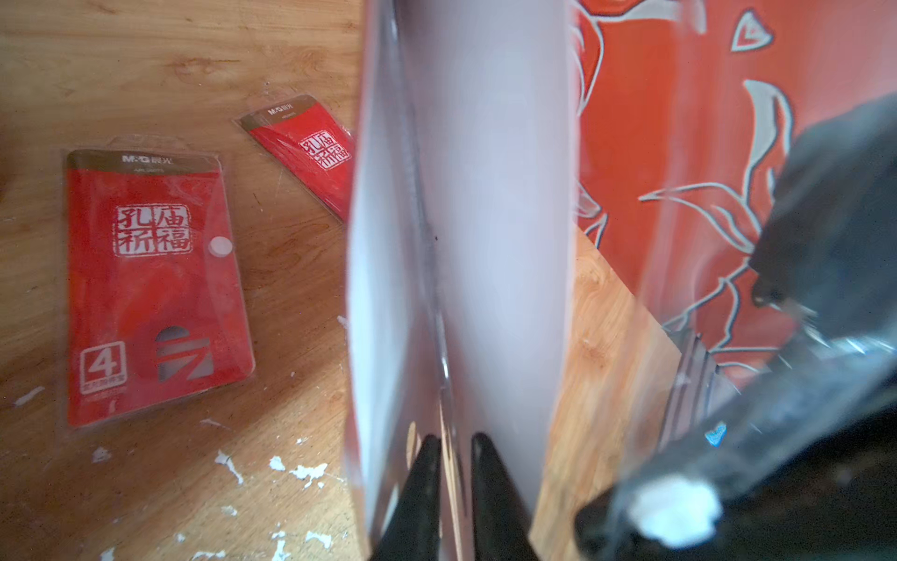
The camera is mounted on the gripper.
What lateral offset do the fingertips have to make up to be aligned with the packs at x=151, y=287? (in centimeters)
left: 18.1
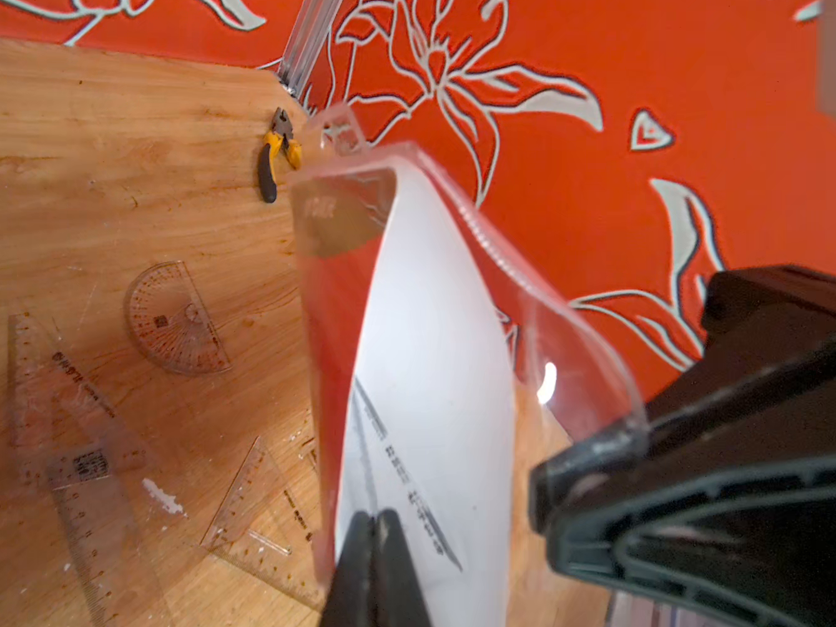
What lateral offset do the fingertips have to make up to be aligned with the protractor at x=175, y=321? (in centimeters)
left: 14.8
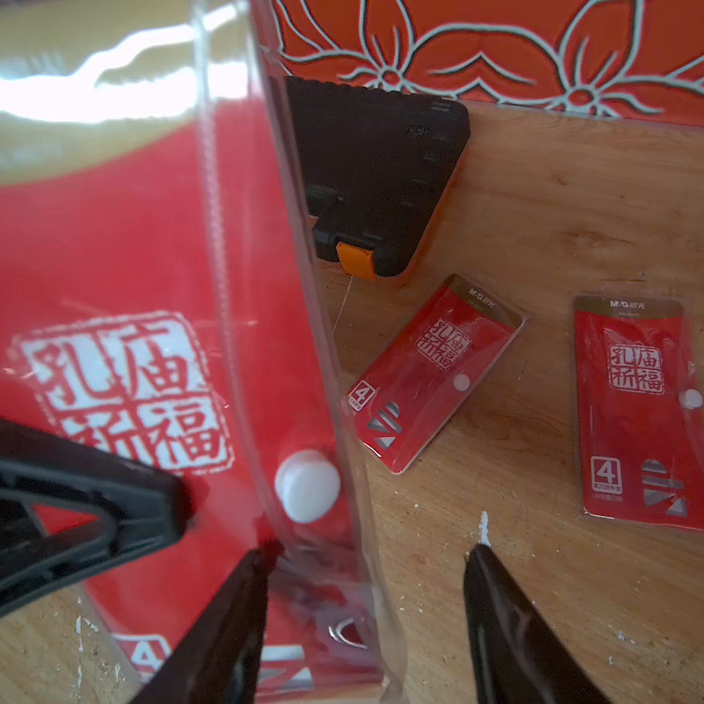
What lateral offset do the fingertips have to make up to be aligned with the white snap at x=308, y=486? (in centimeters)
left: 1.4
